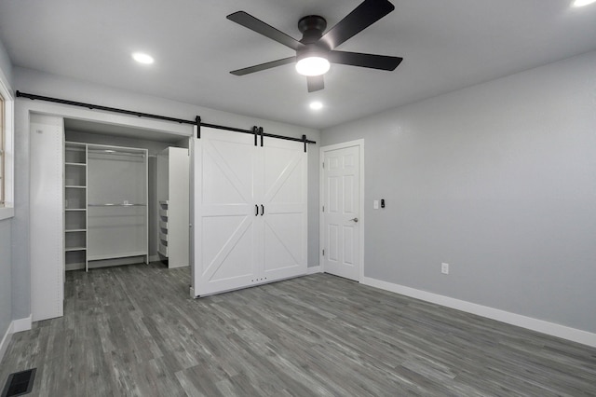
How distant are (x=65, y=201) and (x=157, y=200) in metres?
1.57

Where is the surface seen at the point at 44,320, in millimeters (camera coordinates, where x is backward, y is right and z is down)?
(-3092, -2736, 1310)

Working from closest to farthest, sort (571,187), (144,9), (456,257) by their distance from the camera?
(144,9) → (571,187) → (456,257)

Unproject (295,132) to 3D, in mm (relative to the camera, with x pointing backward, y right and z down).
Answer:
(-5035, -41, -1153)

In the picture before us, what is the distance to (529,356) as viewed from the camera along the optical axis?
2.42 meters

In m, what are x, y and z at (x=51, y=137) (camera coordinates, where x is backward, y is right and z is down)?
(-3.11, -2.67, -0.66)

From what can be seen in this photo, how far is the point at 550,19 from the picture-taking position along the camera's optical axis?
210 centimetres

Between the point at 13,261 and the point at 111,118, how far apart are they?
1737mm

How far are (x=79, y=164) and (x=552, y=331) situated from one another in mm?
7079

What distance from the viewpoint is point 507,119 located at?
10.1ft

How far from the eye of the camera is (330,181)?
517 cm

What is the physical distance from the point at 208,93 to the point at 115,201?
3792mm

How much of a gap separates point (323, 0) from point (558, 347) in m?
3.47

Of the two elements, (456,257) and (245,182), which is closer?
(456,257)

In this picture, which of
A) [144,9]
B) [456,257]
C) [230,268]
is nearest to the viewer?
[144,9]

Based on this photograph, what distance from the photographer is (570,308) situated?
2.69 meters

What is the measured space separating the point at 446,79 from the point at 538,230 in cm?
182

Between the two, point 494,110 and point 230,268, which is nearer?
point 494,110

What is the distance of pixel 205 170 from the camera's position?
3992 mm

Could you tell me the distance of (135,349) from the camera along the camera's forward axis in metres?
2.54

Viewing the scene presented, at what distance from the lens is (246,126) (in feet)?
14.6

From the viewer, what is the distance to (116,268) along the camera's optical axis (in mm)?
5566

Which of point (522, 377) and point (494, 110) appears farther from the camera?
point (494, 110)
